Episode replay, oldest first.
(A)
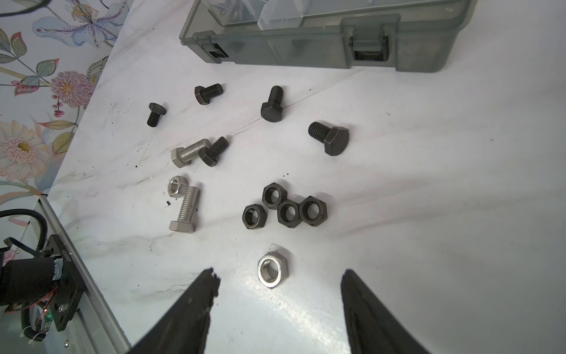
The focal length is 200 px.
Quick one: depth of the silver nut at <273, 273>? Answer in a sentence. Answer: It's about 17.3 cm away.
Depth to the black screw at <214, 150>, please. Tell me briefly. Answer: Close to 23.0 cm.
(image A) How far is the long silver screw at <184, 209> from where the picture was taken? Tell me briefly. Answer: 22.6 cm, roughly.
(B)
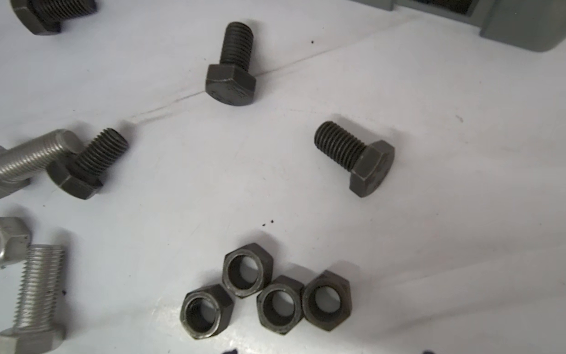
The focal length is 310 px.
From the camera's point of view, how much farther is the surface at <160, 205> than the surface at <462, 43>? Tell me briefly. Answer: By about 3.9 cm.
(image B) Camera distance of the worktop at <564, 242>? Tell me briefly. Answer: 11.3 cm, roughly.
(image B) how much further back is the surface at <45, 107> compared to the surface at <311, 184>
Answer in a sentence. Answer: The surface at <45, 107> sits 5.2 cm further back.
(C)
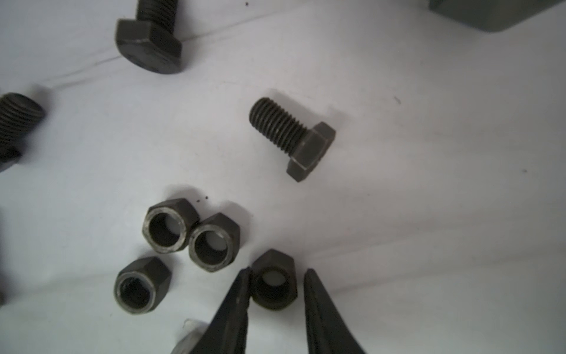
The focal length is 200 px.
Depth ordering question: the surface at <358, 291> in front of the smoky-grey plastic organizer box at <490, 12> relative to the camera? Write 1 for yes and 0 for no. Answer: 0
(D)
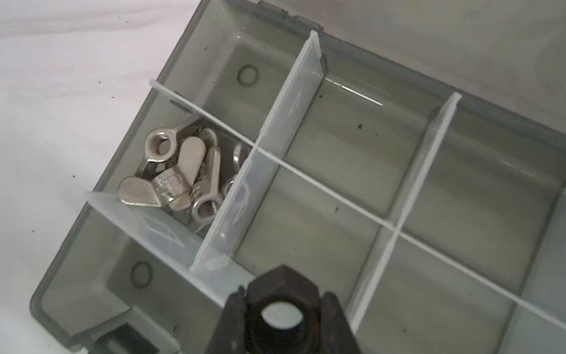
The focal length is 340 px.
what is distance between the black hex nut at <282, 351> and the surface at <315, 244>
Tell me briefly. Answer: Around 11.2 cm.
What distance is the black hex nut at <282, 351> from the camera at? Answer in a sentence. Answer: The camera is 9.8 cm from the black hex nut at <282, 351>.
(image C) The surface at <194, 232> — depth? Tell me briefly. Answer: Approximately 8.8 cm.
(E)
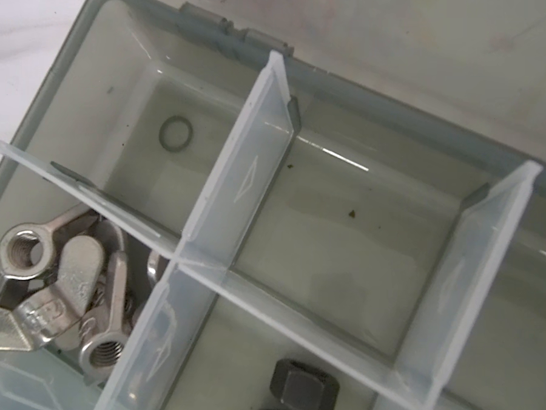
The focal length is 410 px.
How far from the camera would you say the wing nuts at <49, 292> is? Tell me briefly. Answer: Maybe 14.1 cm.
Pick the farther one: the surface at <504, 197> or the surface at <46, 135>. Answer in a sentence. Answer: The surface at <46, 135> is farther.
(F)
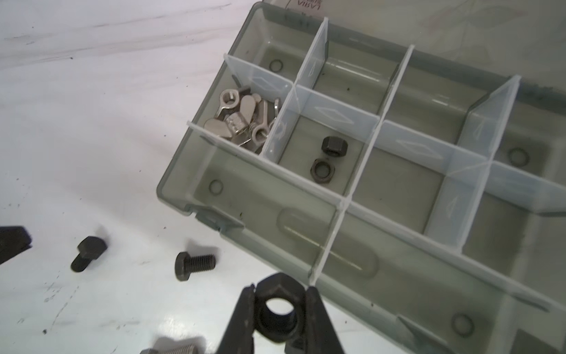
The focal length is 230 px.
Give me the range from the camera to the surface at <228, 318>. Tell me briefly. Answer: Around 21.9 cm.
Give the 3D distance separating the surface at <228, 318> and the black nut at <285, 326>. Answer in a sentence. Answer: I'd say 15.1 cm.
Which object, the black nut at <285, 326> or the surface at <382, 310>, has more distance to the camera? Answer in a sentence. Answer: The surface at <382, 310> is the more distant one.
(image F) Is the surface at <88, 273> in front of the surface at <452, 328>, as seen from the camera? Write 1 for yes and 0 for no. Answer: 0
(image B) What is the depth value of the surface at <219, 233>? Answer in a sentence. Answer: I'd say 16.0 cm.
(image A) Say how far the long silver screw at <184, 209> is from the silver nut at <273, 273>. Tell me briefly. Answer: Around 12.2 cm.
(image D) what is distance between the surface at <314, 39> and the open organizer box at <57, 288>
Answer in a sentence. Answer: My estimate is 19.1 cm.
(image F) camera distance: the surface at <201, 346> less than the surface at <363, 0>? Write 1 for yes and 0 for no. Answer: 1
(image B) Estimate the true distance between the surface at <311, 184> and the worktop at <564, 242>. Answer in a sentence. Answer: My estimate is 11.1 cm.
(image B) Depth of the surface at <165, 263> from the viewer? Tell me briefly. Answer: 16.7 cm.
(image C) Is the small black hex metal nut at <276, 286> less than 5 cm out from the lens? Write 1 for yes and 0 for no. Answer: 0
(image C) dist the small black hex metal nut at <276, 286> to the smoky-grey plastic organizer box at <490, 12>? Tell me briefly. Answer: Just about 13.4 cm.
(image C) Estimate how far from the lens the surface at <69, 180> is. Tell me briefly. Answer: Looks like 9.9 cm.
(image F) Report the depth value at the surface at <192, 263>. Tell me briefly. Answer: Maybe 21.7 cm.
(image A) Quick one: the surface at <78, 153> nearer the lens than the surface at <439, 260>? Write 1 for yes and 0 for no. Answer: 0
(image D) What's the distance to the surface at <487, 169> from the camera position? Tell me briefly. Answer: Estimated at 19.1 cm.
